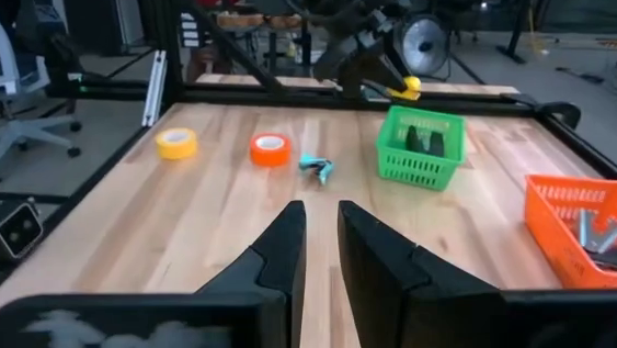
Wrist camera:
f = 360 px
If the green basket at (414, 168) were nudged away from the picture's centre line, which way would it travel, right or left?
right
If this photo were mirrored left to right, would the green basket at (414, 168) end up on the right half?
no
